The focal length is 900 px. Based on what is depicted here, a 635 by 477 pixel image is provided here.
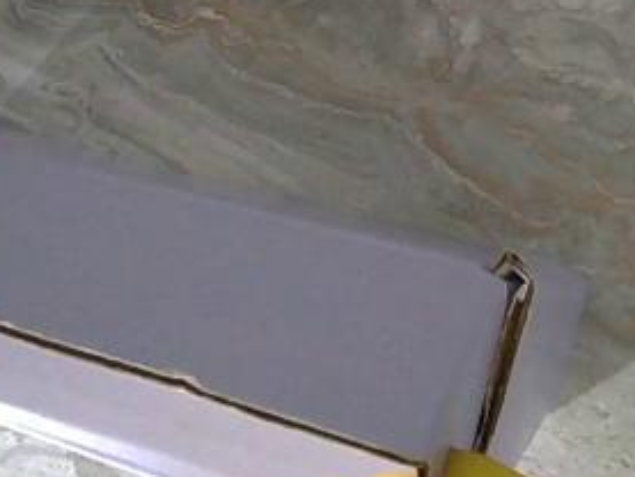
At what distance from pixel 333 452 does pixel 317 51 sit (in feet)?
0.658

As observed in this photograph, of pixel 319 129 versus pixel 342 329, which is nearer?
pixel 342 329

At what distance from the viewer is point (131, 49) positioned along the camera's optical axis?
29.4cm

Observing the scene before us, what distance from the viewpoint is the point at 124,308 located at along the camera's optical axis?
101 millimetres

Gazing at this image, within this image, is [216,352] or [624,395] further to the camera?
[624,395]

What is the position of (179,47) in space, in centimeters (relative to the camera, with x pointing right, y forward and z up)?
(-4.3, 28.9, 6.1)

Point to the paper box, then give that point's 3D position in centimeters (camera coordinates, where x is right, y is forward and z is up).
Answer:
(138, 255), at (-2.0, 10.7, -0.2)

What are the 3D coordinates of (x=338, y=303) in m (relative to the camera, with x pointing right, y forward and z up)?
(0.002, 0.100, -0.007)

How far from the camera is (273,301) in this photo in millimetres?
100

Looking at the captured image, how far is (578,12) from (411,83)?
0.053 m

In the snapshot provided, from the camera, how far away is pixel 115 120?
0.965ft

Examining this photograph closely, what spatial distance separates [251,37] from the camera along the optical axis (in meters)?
0.281

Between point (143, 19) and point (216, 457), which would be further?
point (143, 19)

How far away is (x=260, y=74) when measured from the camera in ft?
0.915

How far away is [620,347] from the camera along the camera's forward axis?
23.9 centimetres

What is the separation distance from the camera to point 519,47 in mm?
253
